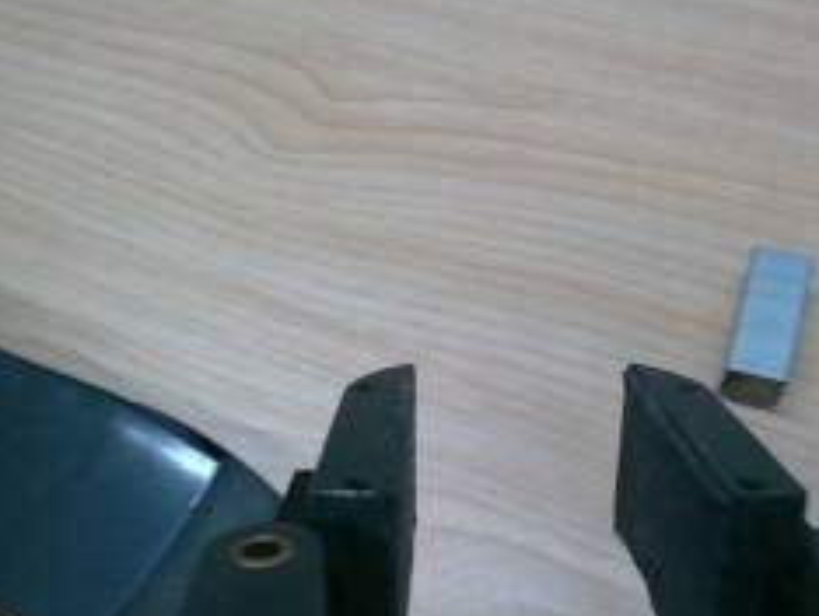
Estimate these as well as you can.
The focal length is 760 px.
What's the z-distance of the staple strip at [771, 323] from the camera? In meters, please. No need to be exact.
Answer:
0.16m.
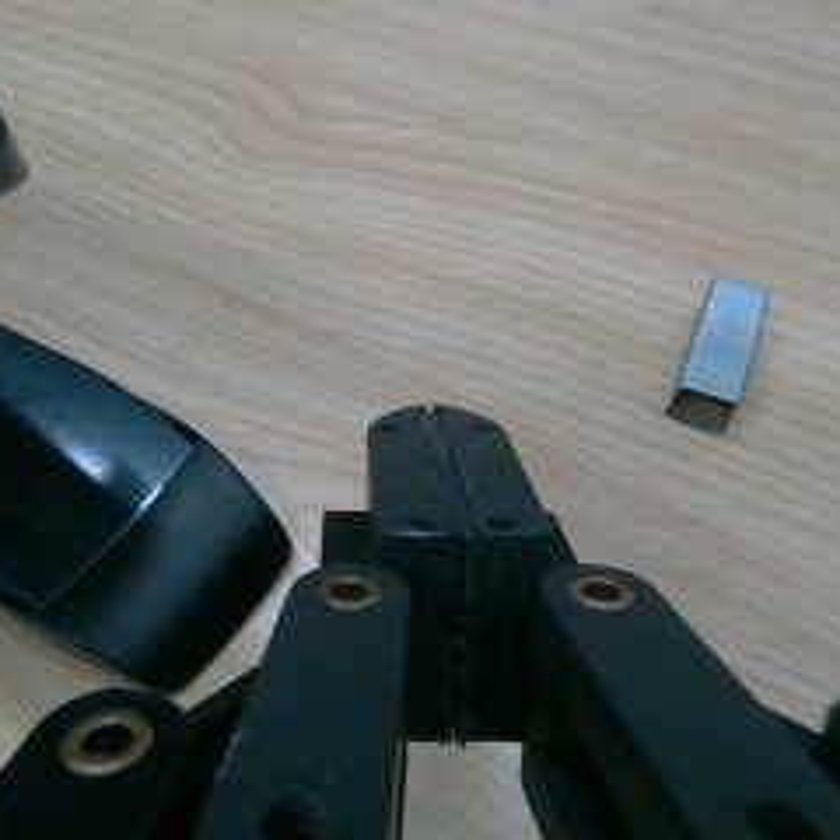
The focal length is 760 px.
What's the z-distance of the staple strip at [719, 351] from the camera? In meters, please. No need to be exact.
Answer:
0.16m.
